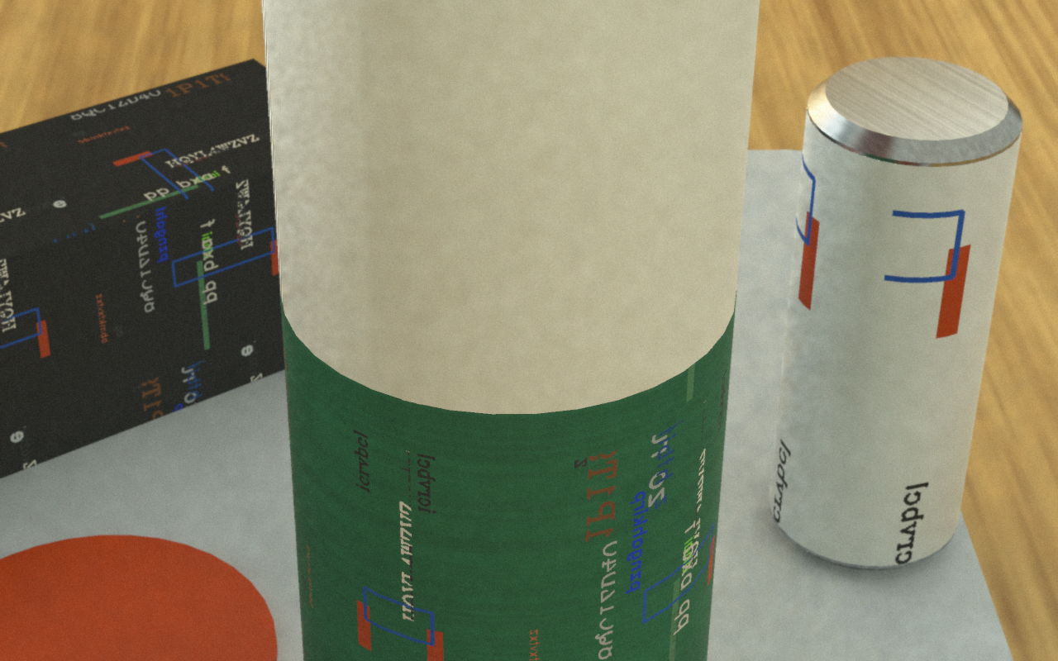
shallower of the can at 889,307 and the spot at 1017,244: the can at 889,307
the spot at 635,462 depth: 38.0 centimetres
depth to the spot at 75,593: 55.3 centimetres
